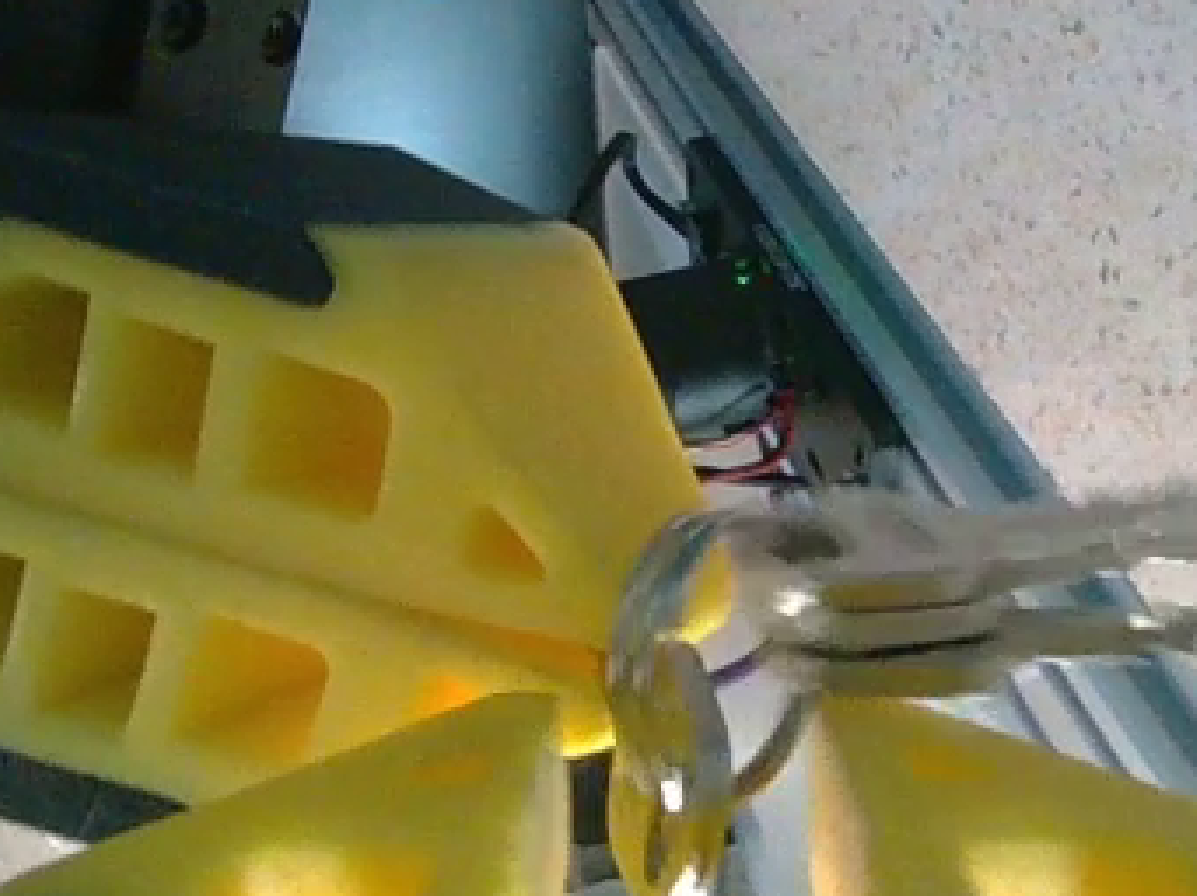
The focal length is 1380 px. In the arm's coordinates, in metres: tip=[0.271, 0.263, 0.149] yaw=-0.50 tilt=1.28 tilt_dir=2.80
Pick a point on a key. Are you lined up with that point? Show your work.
Key: pixel (670, 754)
Going straight down, the gripper lands at: (686, 757)
Gap right in the picture ≈ 0.004 m
Gap up in the picture ≈ 0.007 m
Picture right, in the arm's axes = (cos(yaw), sin(yaw)) = (cos(-0.50), sin(-0.50)) = (0.878, -0.479)
Picture up, in the arm's axes = (-sin(yaw), cos(yaw)) = (0.479, 0.878)
Move = gap right × picture right + gap up × picture up = 0.004 × (0.878, -0.479) + 0.007 × (0.479, 0.878) = (0.007, 0.004) m
New position = tip + move = (0.271, 0.263) + (0.007, 0.004) = (0.278, 0.267) m
Distance to move = √(0.007² + 0.004²) = 0.008 m
Lined up (within 0.02 m)? 0.008 < 0.02, so yes
